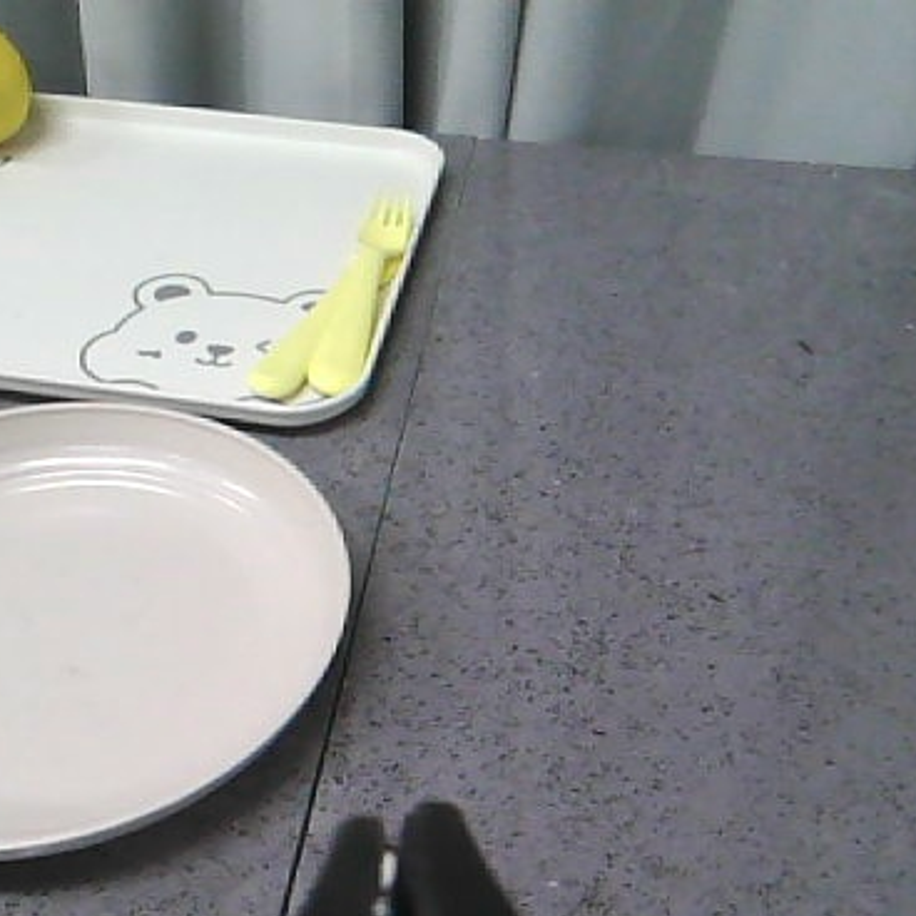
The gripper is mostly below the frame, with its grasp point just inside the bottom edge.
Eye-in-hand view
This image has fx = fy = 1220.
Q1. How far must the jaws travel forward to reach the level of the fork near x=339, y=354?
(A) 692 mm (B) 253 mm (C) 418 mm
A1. C

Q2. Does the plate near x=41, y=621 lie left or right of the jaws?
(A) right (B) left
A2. B

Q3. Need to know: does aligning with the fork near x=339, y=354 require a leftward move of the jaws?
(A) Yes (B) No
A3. A

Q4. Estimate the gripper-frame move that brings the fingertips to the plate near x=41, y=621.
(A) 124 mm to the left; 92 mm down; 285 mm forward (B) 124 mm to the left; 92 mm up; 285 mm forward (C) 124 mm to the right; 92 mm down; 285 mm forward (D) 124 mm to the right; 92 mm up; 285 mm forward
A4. A

